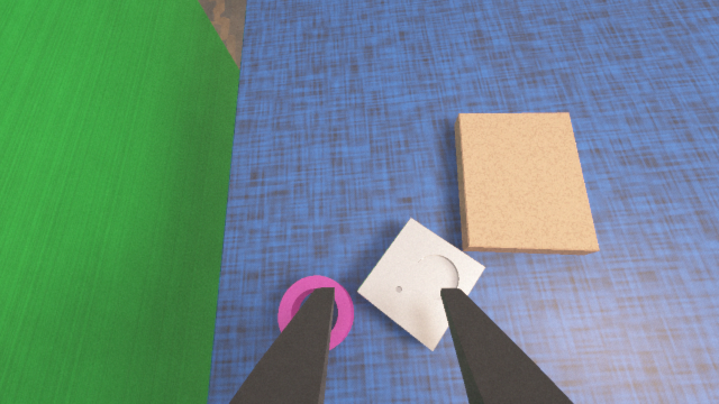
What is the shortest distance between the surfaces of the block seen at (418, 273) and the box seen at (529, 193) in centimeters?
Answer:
0.7
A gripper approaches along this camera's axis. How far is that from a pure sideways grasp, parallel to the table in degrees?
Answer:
69
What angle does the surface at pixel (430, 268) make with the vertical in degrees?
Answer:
90
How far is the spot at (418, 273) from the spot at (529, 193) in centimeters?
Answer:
10.0
